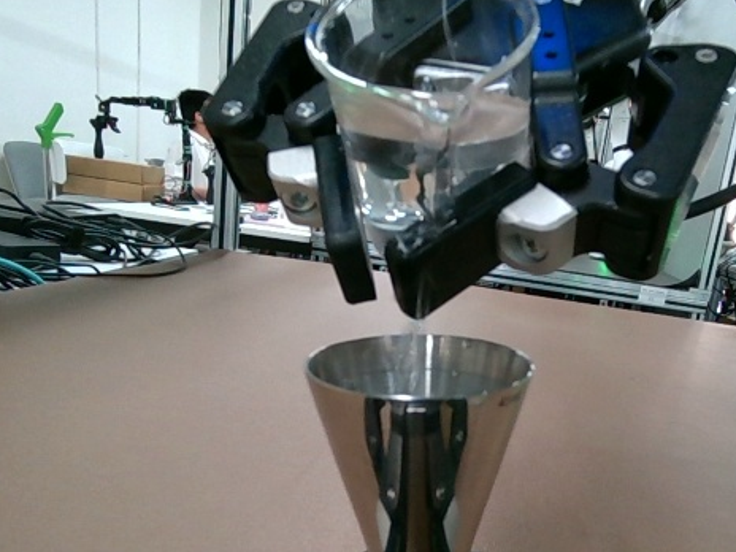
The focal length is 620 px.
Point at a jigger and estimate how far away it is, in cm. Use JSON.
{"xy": [417, 410], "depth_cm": 10.6}
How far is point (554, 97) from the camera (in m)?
0.178
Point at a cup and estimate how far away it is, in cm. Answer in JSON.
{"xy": [421, 57], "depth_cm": 16.9}
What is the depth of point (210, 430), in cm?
41.8
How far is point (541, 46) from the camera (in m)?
0.183
